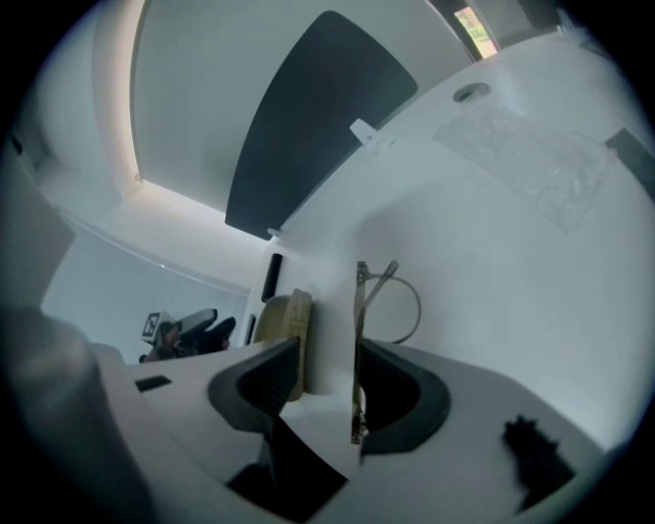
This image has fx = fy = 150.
Input: what is distance of point (427, 334) to the camera
Measure in centimetres.
Output: 11.5 cm.
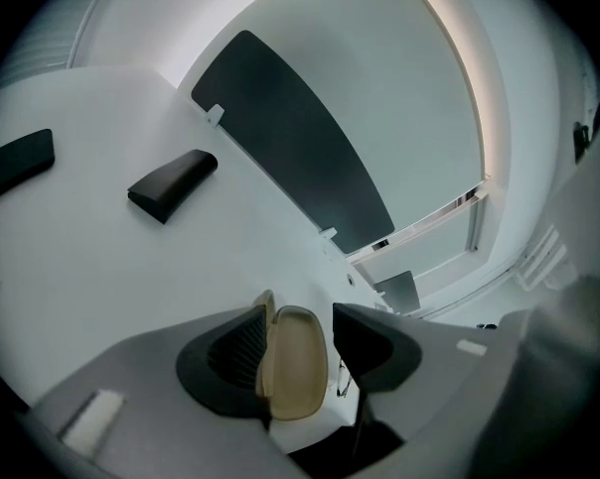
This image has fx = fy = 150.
Input: what is distance of point (324, 181) to the camera
Measure in centimetres.
Output: 43.0 cm.
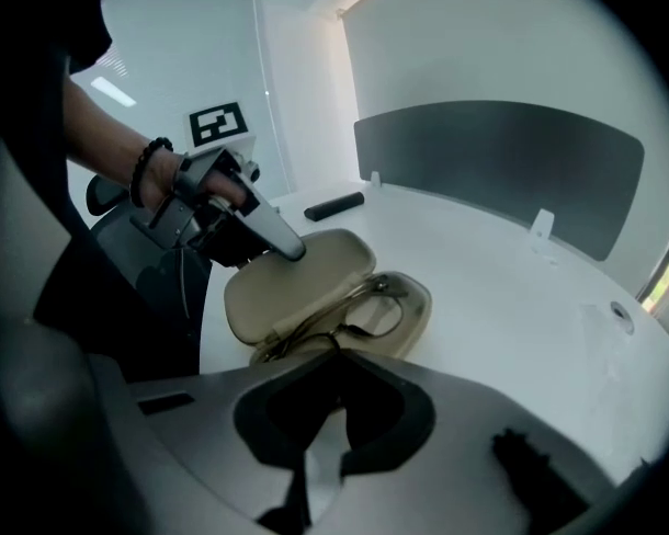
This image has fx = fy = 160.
Input: what is distance of point (377, 140) to the camera
Measure in centimetres.
Output: 47.3 cm.
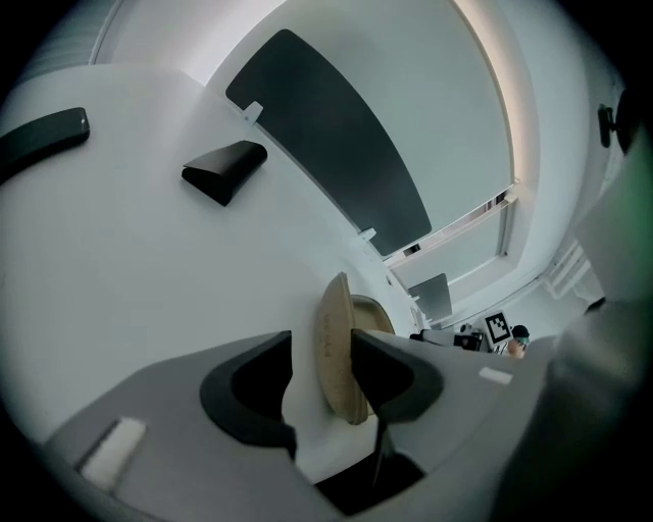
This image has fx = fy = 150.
Input: what is distance of point (387, 183) to the camera
Measure in centimetres.
Output: 42.2 cm.
